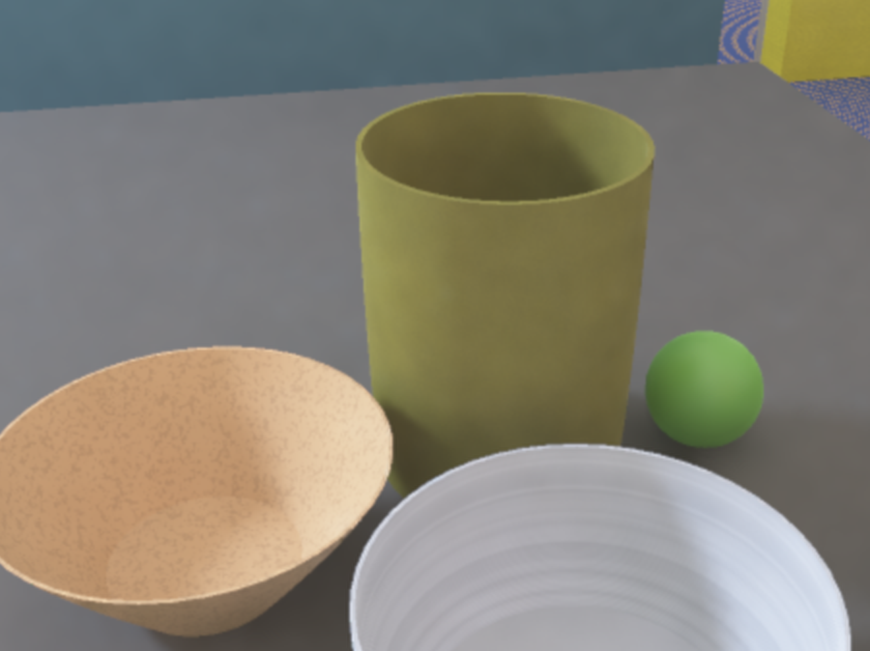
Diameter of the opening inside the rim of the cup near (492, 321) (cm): 9.0
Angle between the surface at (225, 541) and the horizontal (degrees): 0
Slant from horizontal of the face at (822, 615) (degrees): 86
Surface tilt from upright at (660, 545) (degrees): 17
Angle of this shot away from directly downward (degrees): 59
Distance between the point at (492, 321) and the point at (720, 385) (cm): 10.1
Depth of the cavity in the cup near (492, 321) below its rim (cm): 11.9
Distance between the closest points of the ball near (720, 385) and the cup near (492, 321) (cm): 0.9
